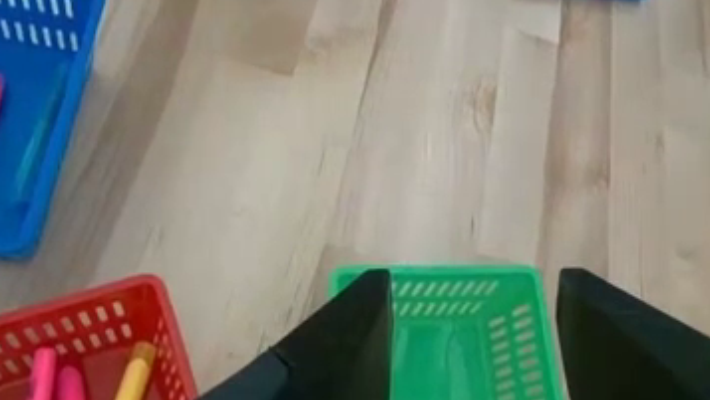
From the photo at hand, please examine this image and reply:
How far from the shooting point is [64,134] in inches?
12.45

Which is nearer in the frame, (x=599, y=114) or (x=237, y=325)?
(x=237, y=325)

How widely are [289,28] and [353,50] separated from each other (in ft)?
0.147

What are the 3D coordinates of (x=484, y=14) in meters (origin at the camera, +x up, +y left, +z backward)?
(0.142, -0.099, -0.483)

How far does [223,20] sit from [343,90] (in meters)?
0.090

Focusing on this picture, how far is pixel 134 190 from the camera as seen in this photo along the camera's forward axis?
36.9 cm

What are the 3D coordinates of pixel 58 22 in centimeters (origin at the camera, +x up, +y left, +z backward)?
(9.8, 16.3, -37.2)

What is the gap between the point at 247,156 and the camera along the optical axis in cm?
39.2

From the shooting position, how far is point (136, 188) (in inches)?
14.58

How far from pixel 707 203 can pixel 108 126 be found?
16.23 inches

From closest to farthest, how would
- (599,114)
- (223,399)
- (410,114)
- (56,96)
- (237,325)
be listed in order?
(223,399)
(237,325)
(56,96)
(410,114)
(599,114)

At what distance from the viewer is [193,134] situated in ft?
1.282

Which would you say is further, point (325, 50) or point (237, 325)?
point (325, 50)

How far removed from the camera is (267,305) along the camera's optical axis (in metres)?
0.358

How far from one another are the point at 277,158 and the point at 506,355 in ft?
0.580

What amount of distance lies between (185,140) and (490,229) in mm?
194

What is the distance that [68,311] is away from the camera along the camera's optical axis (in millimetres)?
289

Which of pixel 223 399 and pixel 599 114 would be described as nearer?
pixel 223 399

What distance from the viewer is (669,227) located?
43.9cm

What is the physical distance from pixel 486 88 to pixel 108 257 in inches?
10.58

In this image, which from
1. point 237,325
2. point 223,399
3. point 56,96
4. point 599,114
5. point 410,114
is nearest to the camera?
point 223,399

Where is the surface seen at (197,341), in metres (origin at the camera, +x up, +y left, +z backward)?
(-0.073, 0.080, -0.343)

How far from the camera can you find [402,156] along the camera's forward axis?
0.415 m
